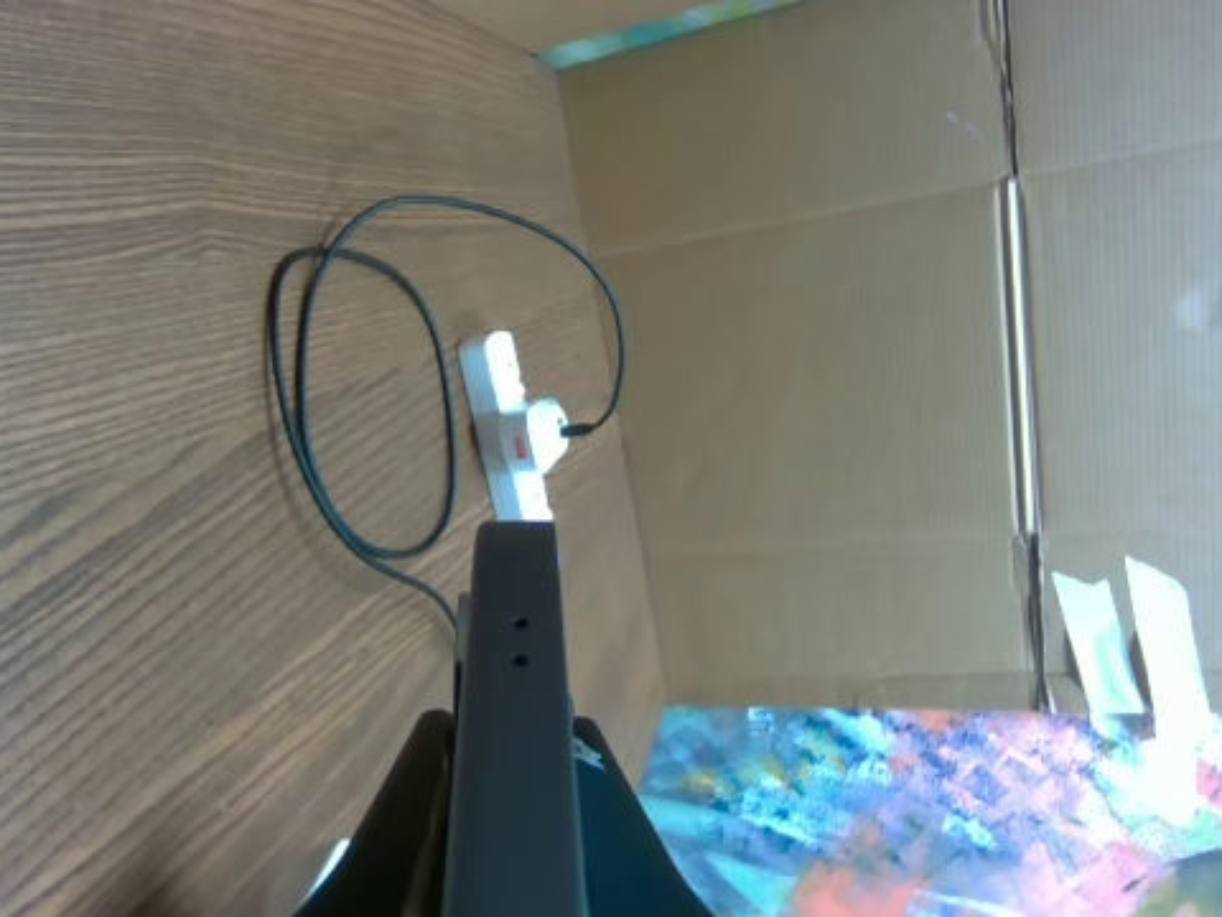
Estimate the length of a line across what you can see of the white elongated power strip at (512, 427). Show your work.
True span: about 6.8 cm
Opposite edges: (476, 436), (563, 417)
Span in pixels = sqrt((563 - 476)^2 + (436 - 417)^2) = 89 px
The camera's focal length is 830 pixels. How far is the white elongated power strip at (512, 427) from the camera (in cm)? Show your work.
Distance from the camera = focal length * true span / span in pixels = 830 * 6.8 / 89 = 63.4 cm
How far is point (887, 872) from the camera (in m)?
1.06
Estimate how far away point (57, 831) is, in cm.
28.6
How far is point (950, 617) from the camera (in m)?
0.94
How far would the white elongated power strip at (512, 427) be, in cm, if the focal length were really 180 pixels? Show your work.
Distance from the camera = focal length * true span / span in pixels = 180 * 6.8 / 89 = 13.8 cm
